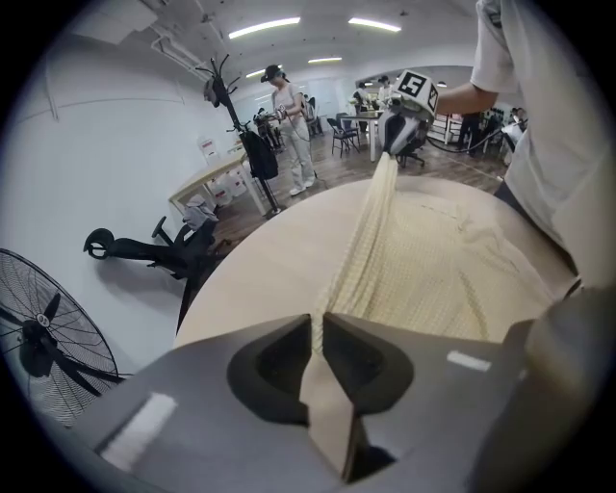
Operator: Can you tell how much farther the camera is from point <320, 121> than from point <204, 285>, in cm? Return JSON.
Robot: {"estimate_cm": 411}
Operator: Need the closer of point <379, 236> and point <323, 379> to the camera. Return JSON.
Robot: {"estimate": "point <323, 379>"}
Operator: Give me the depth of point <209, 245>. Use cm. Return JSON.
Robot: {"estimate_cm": 103}
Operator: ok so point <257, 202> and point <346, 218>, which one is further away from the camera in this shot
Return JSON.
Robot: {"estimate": "point <257, 202>"}
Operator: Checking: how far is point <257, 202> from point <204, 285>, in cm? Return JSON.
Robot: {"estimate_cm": 154}
